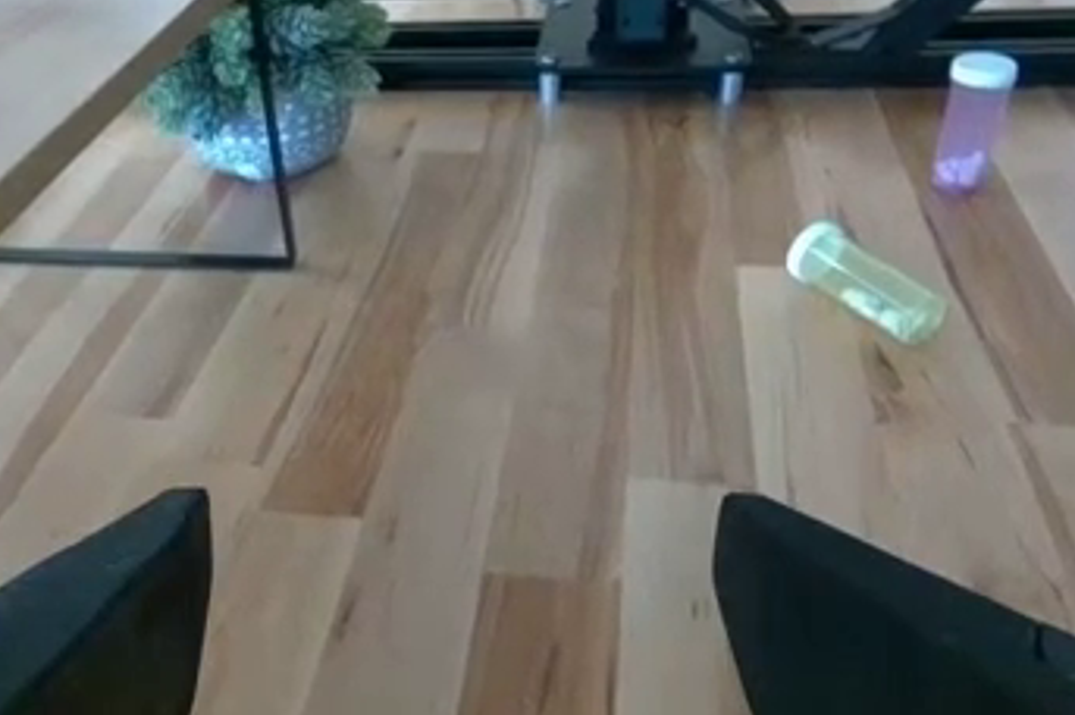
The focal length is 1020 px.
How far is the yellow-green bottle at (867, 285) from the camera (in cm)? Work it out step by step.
Actual size ≈ 6.6 cm
Edges: (797, 238), (935, 330)
Size in the image = √((935 − 797)² + (330 − 238)²) = 166 px
Distance = focal length × actual size / size in the image = 1020 × 6.6 / 166 = 40.6 cm
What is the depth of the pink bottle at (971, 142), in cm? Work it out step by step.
Actual size ≈ 6.6 cm
Edges: (963, 194), (987, 55)
Size in the image = √((987 − 963)² + (194 − 55)²) = 141 px
Distance = focal length × actual size / size in the image = 1020 × 6.6 / 141 = 47.7 cm
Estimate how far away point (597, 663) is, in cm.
29.9
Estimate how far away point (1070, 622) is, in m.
0.294
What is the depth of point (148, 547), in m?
0.088
